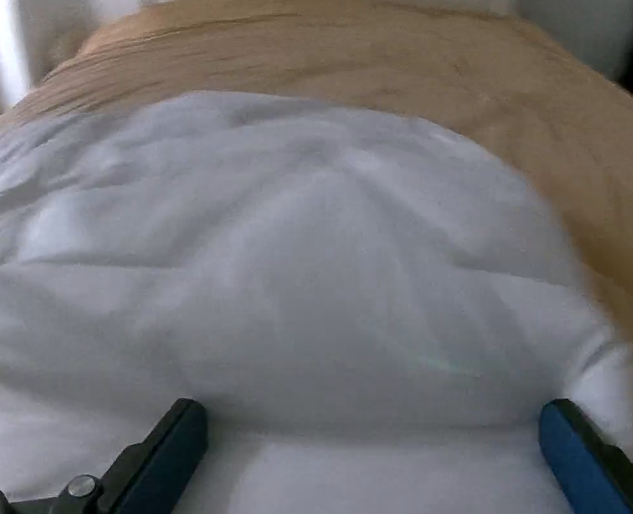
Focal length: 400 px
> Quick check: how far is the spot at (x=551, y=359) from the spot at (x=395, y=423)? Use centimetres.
approx 5.2 cm
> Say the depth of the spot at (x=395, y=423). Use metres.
About 0.108 m.
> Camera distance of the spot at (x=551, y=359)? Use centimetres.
Its depth is about 10.3 cm.
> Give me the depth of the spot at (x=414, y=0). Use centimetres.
Maybe 121.1 cm.
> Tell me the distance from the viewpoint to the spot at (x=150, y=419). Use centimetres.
11.5 cm, roughly.
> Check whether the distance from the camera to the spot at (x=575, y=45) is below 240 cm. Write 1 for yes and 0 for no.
1
